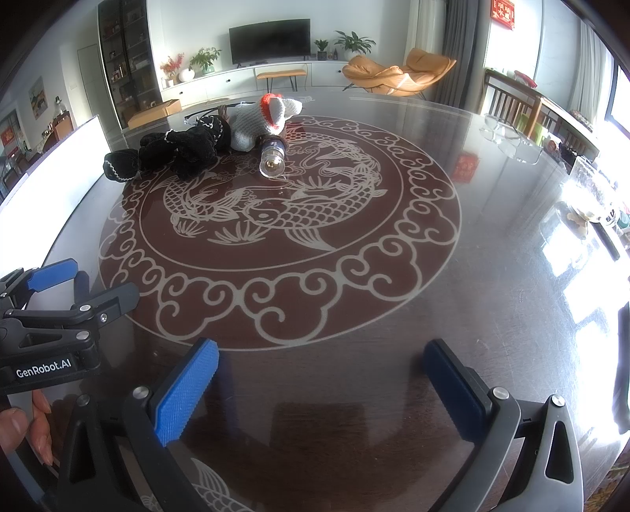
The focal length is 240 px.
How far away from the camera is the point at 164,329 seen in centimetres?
11.9

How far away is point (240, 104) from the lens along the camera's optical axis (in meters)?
0.22

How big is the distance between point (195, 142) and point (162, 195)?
6.4cm

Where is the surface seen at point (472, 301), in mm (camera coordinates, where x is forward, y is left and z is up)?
(130, -97, -20)

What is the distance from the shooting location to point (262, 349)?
4.54 inches

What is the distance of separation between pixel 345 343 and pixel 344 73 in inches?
85.70

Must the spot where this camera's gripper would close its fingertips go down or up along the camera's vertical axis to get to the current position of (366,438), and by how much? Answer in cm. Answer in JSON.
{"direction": "down", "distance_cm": 3.9}

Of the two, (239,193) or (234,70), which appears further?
(234,70)

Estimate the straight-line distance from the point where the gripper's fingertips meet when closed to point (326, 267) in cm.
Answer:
4.2

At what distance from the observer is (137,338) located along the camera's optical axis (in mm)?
114

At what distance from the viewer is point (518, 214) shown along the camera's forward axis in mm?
186

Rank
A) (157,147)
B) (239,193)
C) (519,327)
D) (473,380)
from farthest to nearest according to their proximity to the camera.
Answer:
(157,147) > (239,193) > (519,327) > (473,380)

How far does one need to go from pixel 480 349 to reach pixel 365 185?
15.4 cm

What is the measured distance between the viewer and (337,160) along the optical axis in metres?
0.22

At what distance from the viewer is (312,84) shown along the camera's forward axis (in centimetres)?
206.6

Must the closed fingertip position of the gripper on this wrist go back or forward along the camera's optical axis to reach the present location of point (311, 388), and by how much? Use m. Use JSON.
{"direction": "back", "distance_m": 0.025}

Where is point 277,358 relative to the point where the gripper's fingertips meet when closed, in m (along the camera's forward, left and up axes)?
(-0.016, 0.021, -0.007)

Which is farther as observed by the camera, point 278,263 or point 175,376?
point 278,263

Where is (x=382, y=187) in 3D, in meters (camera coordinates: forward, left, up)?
(0.195, -0.055, 0.071)

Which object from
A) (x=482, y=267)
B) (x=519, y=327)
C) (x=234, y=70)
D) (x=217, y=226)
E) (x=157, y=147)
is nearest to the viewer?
(x=519, y=327)

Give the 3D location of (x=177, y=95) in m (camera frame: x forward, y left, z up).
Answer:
(1.973, 1.702, 2.105)

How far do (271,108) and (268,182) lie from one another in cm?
7.7

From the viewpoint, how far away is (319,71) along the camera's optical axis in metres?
1.95

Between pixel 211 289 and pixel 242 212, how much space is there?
7.0 centimetres

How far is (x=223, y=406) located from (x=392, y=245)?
138 mm

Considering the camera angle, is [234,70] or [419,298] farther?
[234,70]

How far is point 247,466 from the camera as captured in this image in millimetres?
80
